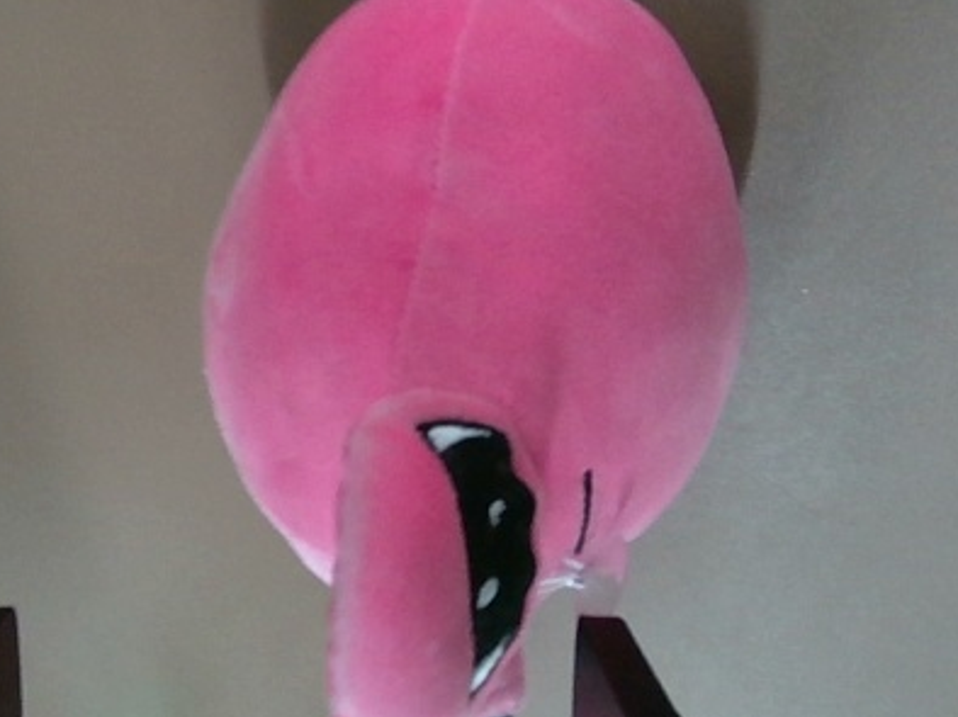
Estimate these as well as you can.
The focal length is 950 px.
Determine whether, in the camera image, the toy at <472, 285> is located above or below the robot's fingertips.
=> above
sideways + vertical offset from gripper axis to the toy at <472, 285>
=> right: 0.033 m; up: 0.066 m
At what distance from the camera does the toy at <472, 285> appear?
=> 0.189 m
